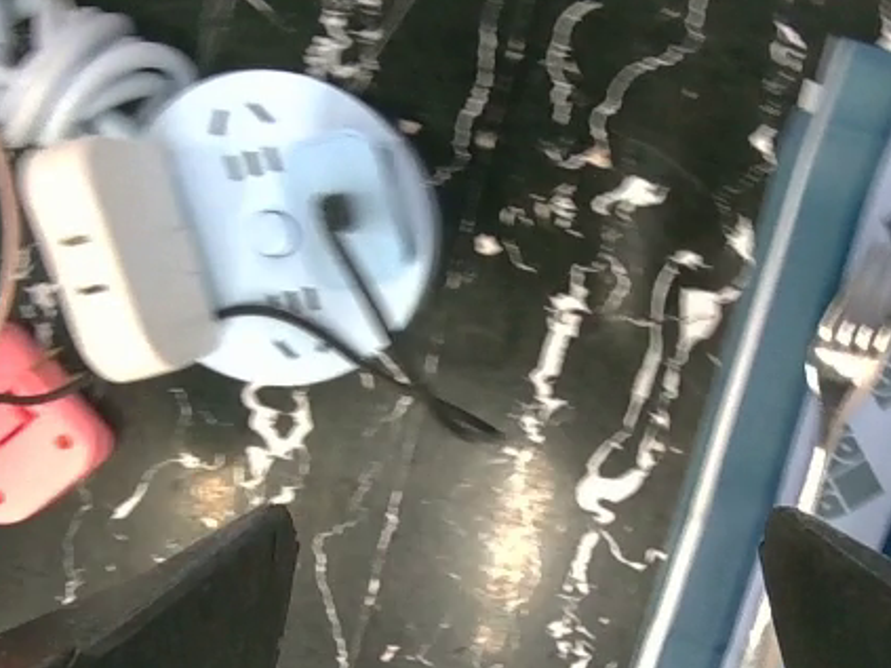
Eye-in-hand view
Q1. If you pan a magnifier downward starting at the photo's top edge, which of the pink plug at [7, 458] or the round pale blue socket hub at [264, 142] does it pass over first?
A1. the round pale blue socket hub

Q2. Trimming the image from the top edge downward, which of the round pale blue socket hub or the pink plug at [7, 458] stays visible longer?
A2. the pink plug

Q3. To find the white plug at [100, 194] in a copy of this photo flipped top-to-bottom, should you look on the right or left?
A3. left

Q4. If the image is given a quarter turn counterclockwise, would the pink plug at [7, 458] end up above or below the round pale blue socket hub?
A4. below

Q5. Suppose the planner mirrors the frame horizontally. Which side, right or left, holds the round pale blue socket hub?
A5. right

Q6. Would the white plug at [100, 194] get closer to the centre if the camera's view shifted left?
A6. yes

